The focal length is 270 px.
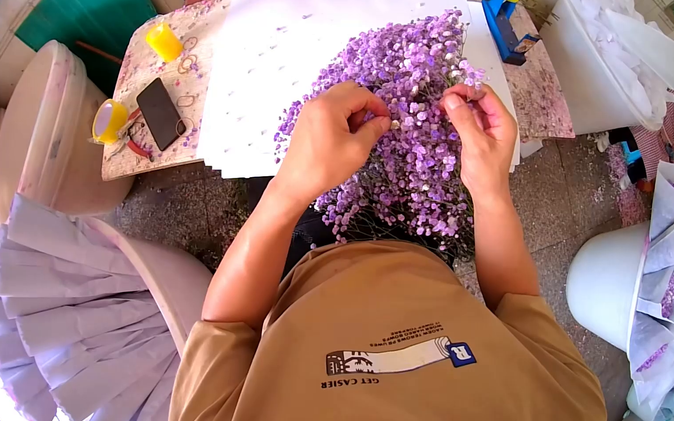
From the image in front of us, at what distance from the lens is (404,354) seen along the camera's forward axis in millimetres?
223

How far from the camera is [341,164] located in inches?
9.34

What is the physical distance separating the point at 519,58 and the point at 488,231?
1.628ft

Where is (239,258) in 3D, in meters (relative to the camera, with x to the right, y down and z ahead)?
(-0.106, 0.052, 0.278)

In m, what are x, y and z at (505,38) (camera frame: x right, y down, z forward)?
(0.402, -0.420, 0.466)

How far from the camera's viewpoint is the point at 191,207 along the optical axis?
3.636ft

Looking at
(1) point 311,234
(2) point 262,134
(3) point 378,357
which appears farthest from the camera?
(2) point 262,134

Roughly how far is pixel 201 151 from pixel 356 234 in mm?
340

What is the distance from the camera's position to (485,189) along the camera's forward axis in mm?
258

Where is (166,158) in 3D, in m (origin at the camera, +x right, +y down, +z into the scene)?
(-0.361, -0.105, 0.481)

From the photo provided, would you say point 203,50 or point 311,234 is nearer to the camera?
point 311,234

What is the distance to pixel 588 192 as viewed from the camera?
3.894 ft

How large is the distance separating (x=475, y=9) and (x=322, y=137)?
65.4cm

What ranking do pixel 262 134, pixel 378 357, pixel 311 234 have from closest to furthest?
pixel 378 357, pixel 311 234, pixel 262 134

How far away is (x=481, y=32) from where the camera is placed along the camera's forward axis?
1.638 feet

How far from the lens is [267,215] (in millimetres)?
257

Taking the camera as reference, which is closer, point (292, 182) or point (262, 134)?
point (292, 182)

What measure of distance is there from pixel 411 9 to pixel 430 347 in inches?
26.44

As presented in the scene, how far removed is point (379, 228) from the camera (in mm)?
401

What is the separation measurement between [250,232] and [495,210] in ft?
0.89

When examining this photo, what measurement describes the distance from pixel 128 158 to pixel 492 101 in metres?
0.69

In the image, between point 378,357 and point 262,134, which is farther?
point 262,134

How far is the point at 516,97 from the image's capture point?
1.607 feet
